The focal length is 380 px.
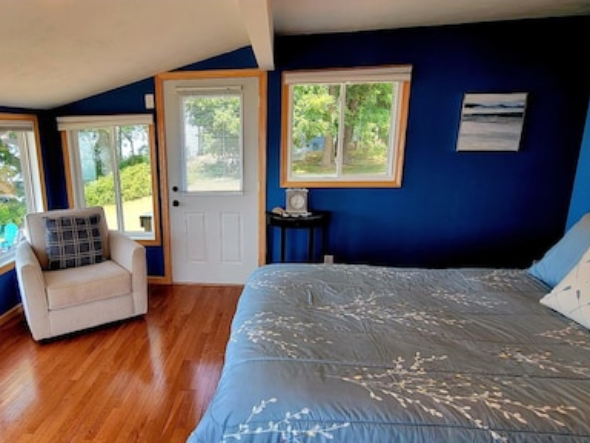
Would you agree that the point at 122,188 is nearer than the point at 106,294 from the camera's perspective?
No

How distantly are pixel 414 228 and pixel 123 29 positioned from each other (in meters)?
2.71

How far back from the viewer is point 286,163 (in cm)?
337

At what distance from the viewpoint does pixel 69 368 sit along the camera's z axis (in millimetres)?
2113

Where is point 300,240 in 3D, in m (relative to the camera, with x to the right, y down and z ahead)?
(0.02, 0.18, 3.55)

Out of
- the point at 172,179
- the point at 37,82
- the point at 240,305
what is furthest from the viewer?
the point at 172,179

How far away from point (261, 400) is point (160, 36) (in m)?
2.18

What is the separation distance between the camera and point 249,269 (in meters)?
3.58

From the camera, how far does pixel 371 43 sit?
317 centimetres

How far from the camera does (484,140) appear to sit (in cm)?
336

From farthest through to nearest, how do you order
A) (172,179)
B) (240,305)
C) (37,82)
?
(172,179), (37,82), (240,305)

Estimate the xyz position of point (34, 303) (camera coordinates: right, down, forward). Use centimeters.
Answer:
(-172, 55, 224)

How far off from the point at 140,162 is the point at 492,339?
2.93 m

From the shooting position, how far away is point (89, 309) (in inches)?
97.2

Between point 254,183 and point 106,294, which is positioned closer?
point 106,294

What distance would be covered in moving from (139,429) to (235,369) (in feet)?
2.93

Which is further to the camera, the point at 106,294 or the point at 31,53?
the point at 106,294

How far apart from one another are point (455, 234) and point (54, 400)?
321 centimetres

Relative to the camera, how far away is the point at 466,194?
347 cm

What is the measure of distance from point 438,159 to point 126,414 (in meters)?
2.92

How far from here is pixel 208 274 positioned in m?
3.58

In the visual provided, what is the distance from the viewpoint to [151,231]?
11.5 feet

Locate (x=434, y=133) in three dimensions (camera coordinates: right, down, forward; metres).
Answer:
(1.05, -0.70, 3.35)
